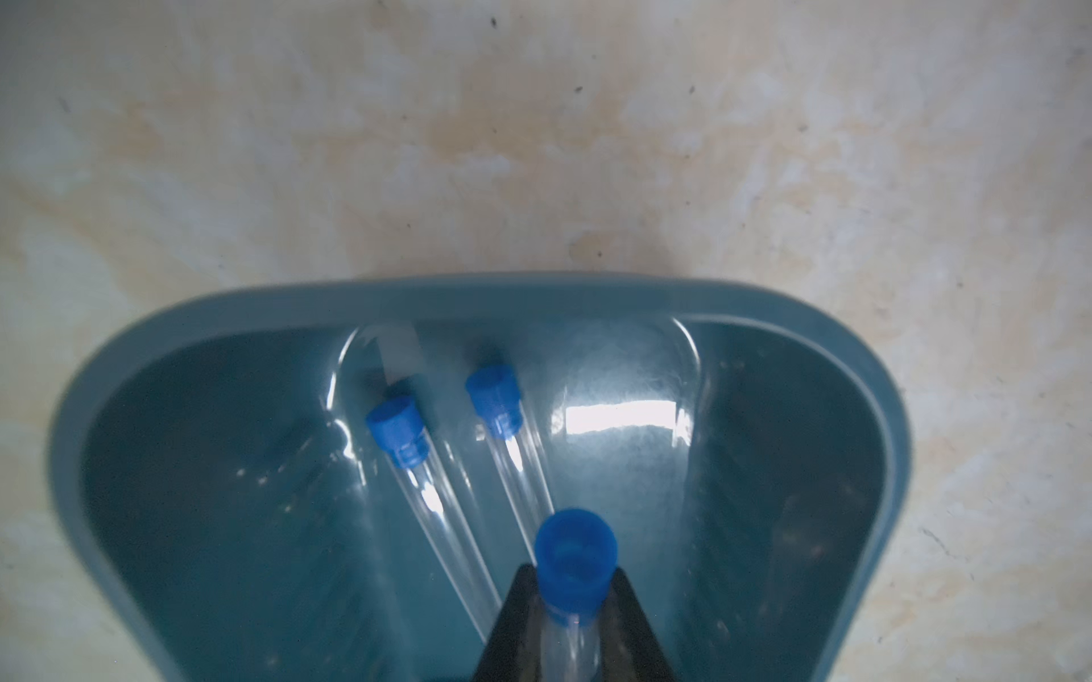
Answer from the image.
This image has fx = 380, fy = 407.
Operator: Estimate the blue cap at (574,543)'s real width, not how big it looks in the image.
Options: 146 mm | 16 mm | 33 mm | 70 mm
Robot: 16 mm
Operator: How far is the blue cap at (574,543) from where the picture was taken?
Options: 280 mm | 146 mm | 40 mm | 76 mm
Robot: 76 mm
